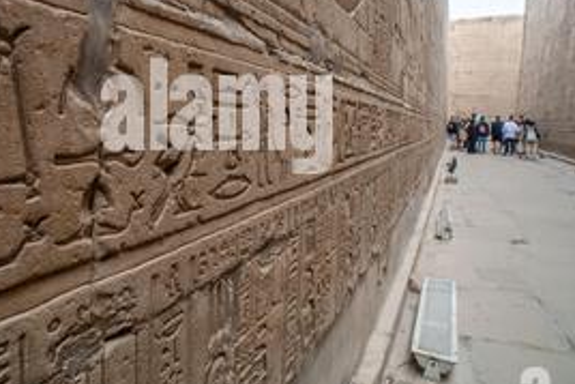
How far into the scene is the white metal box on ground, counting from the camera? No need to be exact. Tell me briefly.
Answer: 4.8 meters.
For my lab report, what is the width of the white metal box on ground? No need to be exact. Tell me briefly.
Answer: Something like 0.4 meters.
